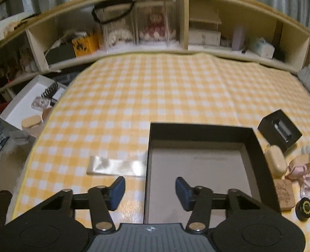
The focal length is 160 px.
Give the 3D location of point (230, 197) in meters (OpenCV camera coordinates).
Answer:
(0.045, 0.041, 0.078)

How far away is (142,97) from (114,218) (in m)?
0.300

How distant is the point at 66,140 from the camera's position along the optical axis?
0.318 metres

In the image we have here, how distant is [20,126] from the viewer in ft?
1.499

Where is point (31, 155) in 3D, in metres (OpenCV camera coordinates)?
(-0.286, 0.059, 0.281)

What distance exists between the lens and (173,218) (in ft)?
0.711

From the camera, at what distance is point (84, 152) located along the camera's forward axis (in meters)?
0.300

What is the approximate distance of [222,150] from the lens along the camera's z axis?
31.0cm

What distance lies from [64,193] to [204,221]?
0.268ft

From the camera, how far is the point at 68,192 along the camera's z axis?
0.080 m

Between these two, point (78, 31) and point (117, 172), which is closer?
point (117, 172)

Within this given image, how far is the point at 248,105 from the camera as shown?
0.413 m

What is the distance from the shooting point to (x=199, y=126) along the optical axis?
0.894 ft

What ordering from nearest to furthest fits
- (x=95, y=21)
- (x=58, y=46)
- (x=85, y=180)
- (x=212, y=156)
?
(x=85, y=180), (x=212, y=156), (x=95, y=21), (x=58, y=46)

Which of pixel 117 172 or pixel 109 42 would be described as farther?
pixel 109 42

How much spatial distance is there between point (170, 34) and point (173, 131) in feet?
1.786

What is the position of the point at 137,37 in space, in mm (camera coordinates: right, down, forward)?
(-76, -417, 660)

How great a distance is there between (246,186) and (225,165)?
0.060 m

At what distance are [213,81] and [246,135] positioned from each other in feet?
0.840

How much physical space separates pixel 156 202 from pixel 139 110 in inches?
8.81

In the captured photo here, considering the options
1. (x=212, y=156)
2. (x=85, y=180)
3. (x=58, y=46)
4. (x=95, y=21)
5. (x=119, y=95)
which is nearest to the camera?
(x=85, y=180)

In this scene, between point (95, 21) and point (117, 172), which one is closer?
point (117, 172)

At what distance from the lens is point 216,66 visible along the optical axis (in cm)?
53.4
